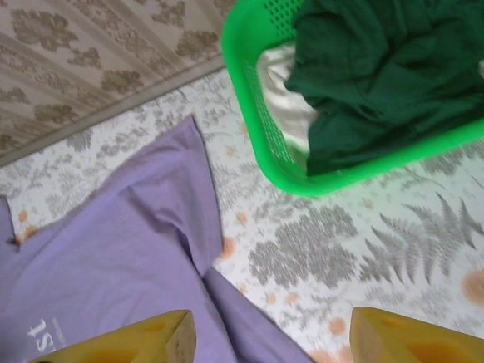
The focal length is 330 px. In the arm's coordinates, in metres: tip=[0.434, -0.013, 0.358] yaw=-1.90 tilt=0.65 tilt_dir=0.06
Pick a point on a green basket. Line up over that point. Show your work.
Green basket: pixel (258, 26)
Spot straight below the gripper: (344, 264)
Offset right in the picture ~ -0.085 m
Offset up in the picture ~ 0.299 m
Picture right, in the arm's axes = (cos(yaw), sin(yaw)) = (cos(-1.90), sin(-1.90)) = (-0.323, -0.946)
Picture up, in the arm's axes = (-sin(yaw), cos(yaw)) = (0.946, -0.323)
Move = offset right * picture right + offset up * picture up = -0.085 * (-0.323, -0.946) + 0.299 * (0.946, -0.323) = (0.310, -0.016) m
Goal = tip + move = (0.434, -0.013) + (0.310, -0.016) = (0.744, -0.029) m
Distance to move = sqrt(0.310**2 + (-0.016)**2) = 0.310 m
Already lined up (within 0.02 m)? 0.310 >= 0.02, so no
